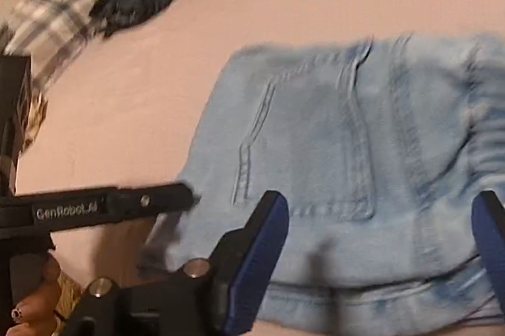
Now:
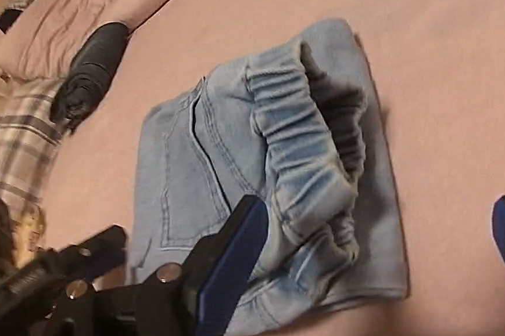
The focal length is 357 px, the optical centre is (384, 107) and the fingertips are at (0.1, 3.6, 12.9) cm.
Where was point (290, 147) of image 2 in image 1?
[496, 150]
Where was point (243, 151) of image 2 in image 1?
[432, 135]
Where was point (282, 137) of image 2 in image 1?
[497, 137]
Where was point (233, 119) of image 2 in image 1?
[436, 98]
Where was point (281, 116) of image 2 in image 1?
[500, 116]
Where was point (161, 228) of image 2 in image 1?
[236, 182]
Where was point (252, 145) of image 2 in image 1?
[449, 133]
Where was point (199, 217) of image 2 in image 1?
[317, 189]
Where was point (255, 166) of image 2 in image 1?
[443, 157]
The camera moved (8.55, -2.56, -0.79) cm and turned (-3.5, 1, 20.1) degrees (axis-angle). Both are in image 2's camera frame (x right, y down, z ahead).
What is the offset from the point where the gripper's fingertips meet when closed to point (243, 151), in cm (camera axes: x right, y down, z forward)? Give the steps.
Match in image 1: (432, 135)
Lens distortion: small
Without the rotation = (432, 135) rotated by (3.5, -1, -20.1) degrees = (429, 97)
Parallax in x = 429 - 243 = 186 px
Pixels from centre = 429 - 384 = 45 px
Depth = (focal length × move right - pixels from centre × move ahead) / parallax = (357 × 8.55 - 45 × (-0.79)) / 186 = (3052.35 - (-35.55)) / 186 = 3087.9 / 186 = 16.6 cm
Right of the camera ≈ -7.0 cm
Down from the camera ≈ 2.2 cm
From the fingertips = (right, down, depth) - fingertips = (-7.0, 2.2, 16.6) - (0.1, 3.6, 12.9) = (-7.1, -1.4, 3.7) cm
Between the fingers? no
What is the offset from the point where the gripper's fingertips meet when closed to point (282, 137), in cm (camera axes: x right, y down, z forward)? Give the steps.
Match in image 1: (497, 137)
Lens distortion: small
Without the rotation = (497, 137) rotated by (3.5, -1, -20.1) degrees = (490, 76)
Parallax in x = 490 - 282 = 208 px
Pixels from centre = 490 - 384 = 106 px
Depth = (focal length × move right - pixels from centre × move ahead) / parallax = (357 × 8.55 - 106 × (-0.79)) / 208 = (3052.35 - (-83.74)) / 208 = 3136.09 / 208 = 15.1 cm
Right of the camera ≈ -4.5 cm
Down from the camera ≈ 1.3 cm
From the fingertips = (right, down, depth) - fingertips = (-4.5, 1.3, 15.1) - (0.1, 3.6, 12.9) = (-4.6, -2.3, 2.2) cm
Between the fingers? no
